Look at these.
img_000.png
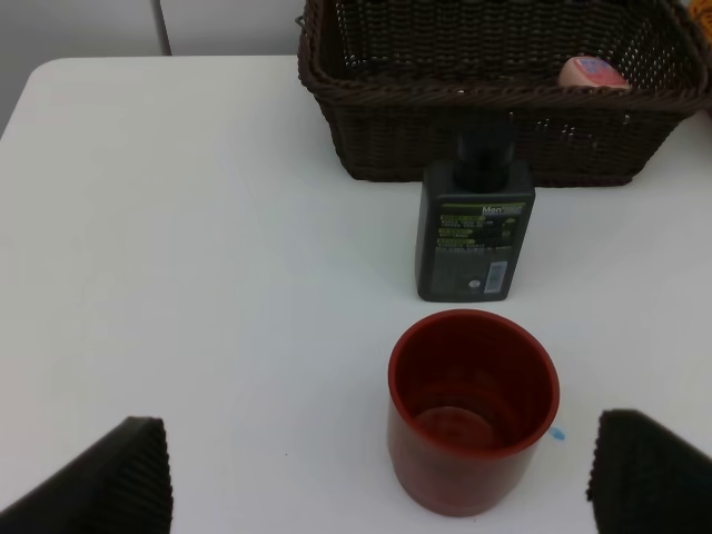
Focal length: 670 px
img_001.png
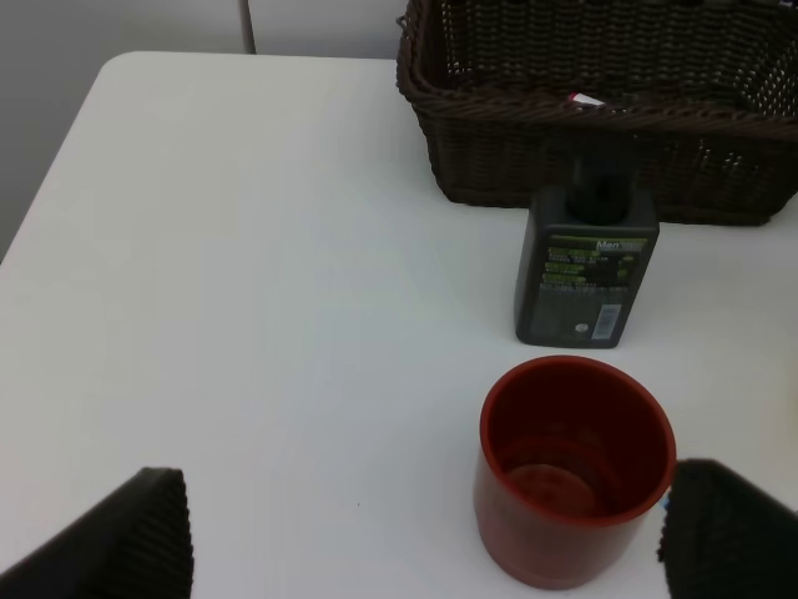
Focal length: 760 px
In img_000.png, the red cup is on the right.
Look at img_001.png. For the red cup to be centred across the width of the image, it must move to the left.
